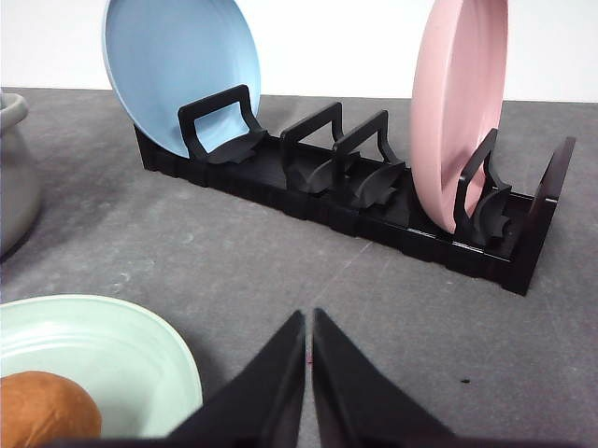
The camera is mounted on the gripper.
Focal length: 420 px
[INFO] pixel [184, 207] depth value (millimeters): 411
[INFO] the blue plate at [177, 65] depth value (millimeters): 457
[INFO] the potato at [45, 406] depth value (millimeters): 173
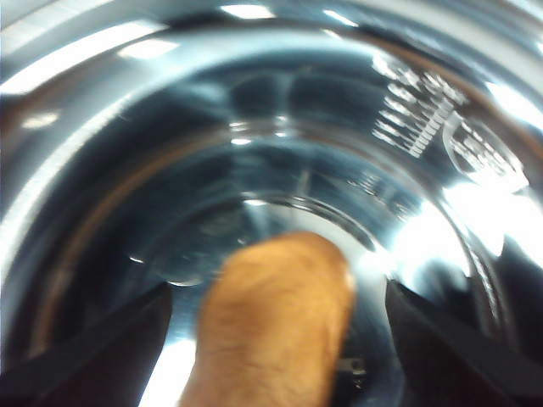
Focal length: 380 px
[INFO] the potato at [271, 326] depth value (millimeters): 107
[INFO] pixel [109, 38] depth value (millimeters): 123
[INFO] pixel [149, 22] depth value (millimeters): 123
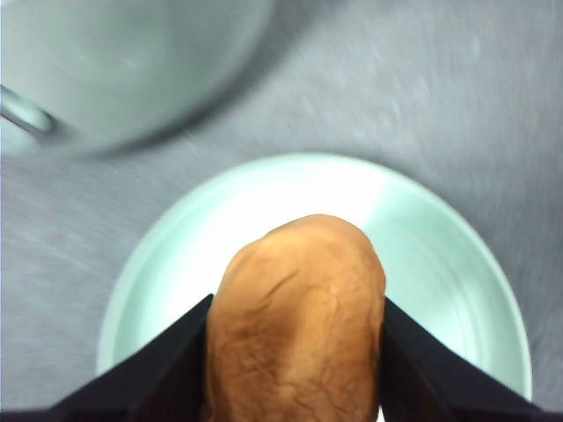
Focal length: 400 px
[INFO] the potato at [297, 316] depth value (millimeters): 90
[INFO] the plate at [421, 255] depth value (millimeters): 211
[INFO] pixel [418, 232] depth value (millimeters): 211
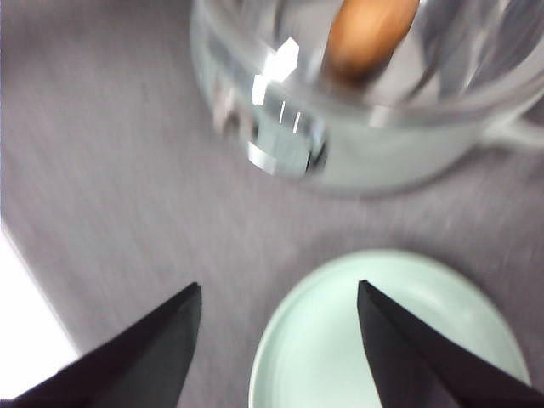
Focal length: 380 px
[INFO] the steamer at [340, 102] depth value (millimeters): 193
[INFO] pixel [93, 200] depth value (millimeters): 308
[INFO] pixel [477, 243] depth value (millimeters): 322
